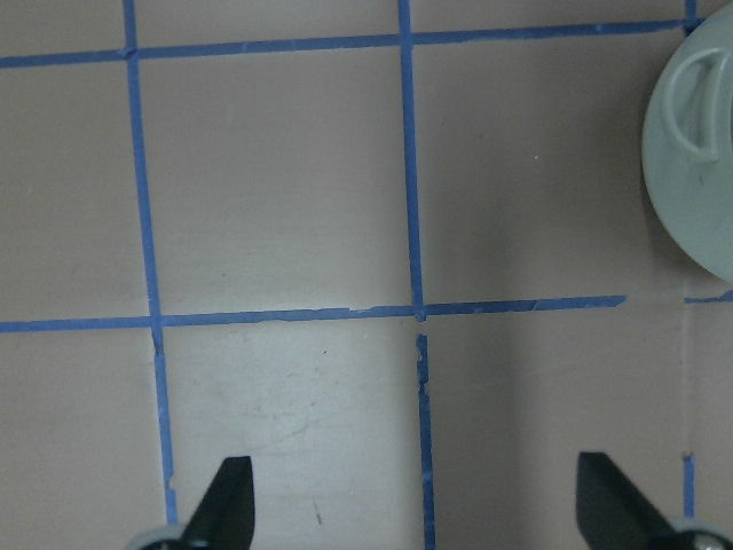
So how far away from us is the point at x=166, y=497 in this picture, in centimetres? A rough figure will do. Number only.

50

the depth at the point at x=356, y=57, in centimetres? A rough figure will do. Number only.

46

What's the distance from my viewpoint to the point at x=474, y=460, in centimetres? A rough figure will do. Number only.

49

